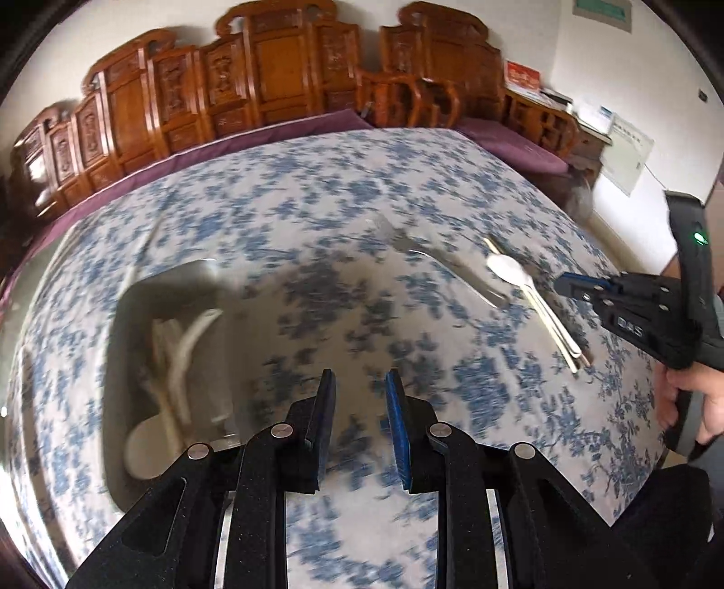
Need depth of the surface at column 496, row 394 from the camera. 0.207 m.
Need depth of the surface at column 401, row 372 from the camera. 0.220 m.
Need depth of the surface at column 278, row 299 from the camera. 0.262 m.
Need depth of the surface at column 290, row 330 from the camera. 0.241 m.
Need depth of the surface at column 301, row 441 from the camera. 0.078 m.
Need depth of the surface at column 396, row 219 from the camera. 0.339 m.
